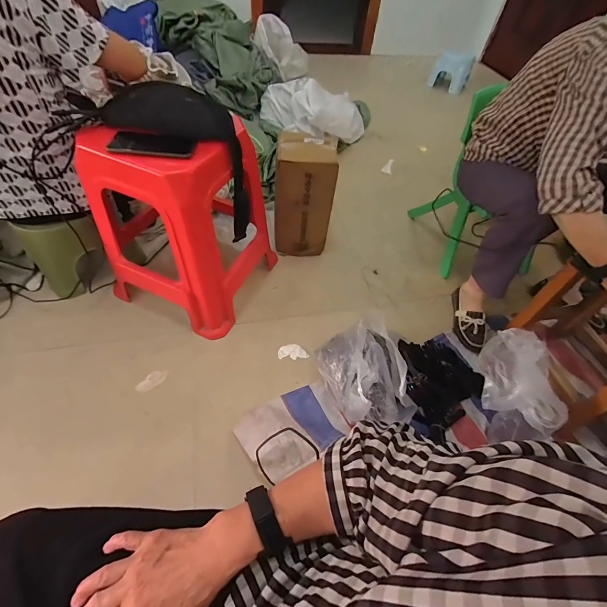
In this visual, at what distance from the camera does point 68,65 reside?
0.710 metres

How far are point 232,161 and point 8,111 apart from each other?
1.471 feet

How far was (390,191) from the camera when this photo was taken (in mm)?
1892

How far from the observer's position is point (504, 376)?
744 millimetres

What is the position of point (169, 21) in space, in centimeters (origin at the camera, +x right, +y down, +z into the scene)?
(-73.8, -155.6, 180.7)

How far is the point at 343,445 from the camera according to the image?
1.271ft

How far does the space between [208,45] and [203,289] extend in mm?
1616

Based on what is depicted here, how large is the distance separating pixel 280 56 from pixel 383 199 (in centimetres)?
125.6

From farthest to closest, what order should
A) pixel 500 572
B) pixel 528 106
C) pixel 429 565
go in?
pixel 528 106, pixel 429 565, pixel 500 572

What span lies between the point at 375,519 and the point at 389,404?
0.573 m

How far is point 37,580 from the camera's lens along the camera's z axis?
0.341 metres

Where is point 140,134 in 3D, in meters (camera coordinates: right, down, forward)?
(-0.369, -0.382, 0.741)

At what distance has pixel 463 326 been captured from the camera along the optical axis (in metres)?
1.033

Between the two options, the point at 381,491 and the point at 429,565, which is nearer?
the point at 429,565

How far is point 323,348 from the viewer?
0.935m

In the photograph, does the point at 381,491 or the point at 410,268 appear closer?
the point at 381,491

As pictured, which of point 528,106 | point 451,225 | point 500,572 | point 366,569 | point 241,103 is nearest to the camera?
point 500,572

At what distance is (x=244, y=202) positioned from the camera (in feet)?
2.829

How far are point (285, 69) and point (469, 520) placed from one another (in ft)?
8.681

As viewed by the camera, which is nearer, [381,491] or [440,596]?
[440,596]

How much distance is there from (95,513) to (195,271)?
0.533 metres

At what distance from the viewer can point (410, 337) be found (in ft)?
3.568

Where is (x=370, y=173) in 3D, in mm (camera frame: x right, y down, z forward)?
(385, -747, 1888)
